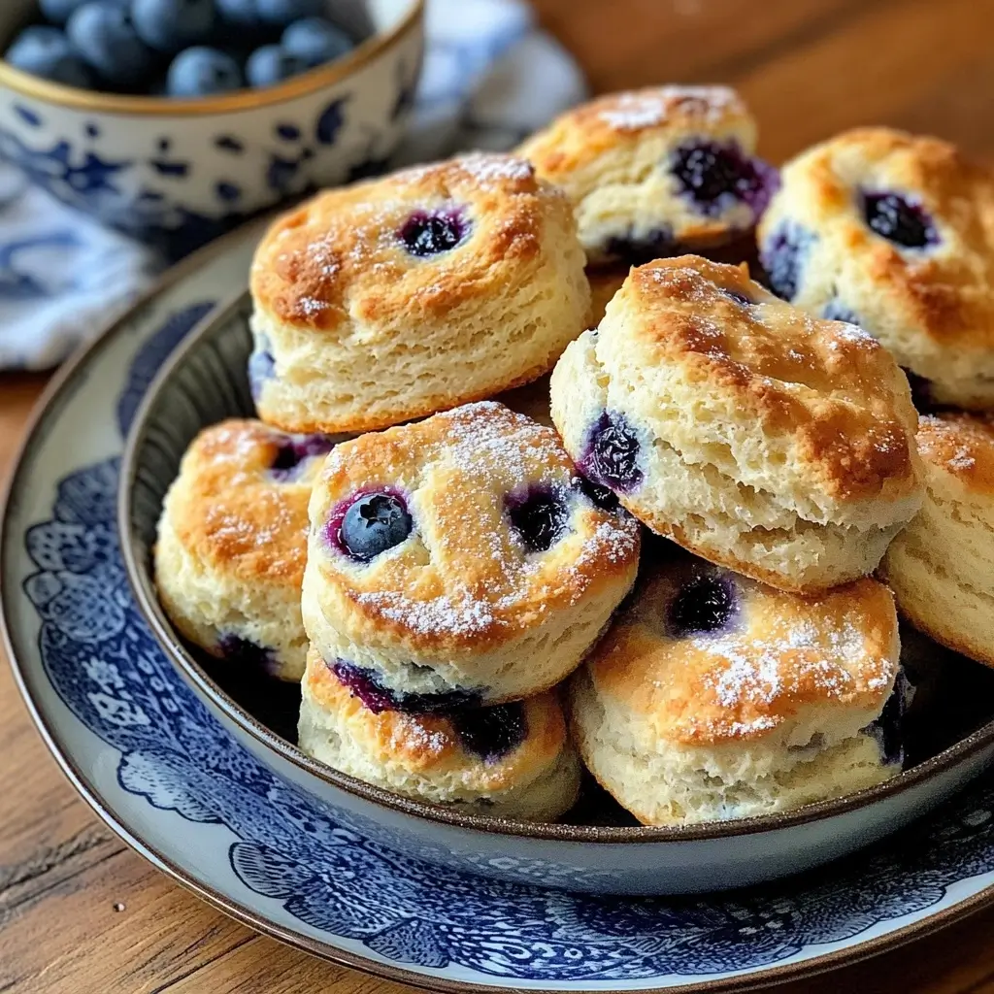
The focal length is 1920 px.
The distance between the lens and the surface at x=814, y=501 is 0.33 metres.
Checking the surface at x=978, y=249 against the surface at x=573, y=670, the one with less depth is the surface at x=573, y=670.
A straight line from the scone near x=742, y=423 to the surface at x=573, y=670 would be 0.05 metres long.
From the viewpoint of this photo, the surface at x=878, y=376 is 0.35 metres away.
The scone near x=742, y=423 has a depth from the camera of 0.33 metres.
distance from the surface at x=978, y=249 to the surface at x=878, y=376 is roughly 0.06 metres
